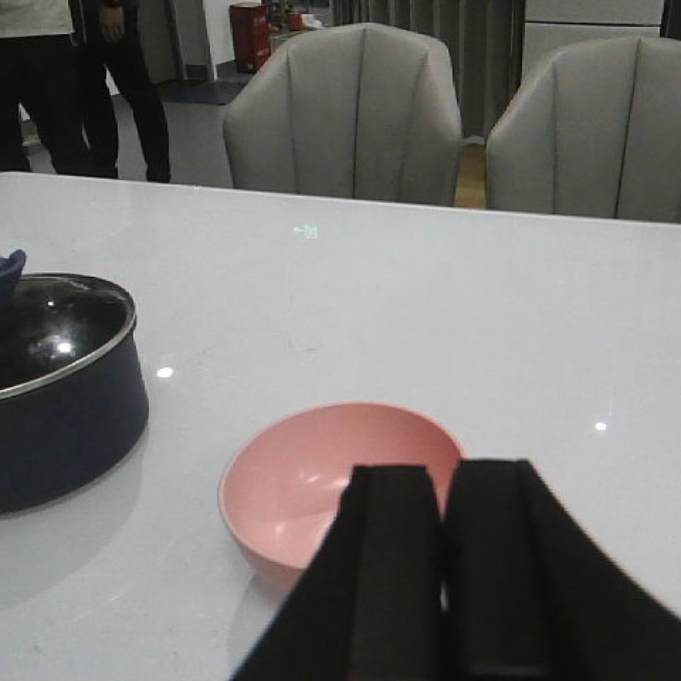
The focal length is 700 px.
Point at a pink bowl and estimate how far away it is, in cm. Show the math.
Location: (283, 485)
Edge pixels: (232, 532), (436, 424)
Size in the image = √((436 − 232)² + (532 − 424)²) = 231 px
True size ≈ 12.8 cm
Distance = focal length × true size / size in the image = 700 × 12.8 / 231 = 38.8 cm
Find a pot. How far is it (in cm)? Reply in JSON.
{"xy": [63, 405], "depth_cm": 41.7}
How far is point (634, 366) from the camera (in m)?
0.583
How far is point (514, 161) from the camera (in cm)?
121.7
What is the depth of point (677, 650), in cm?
6.9
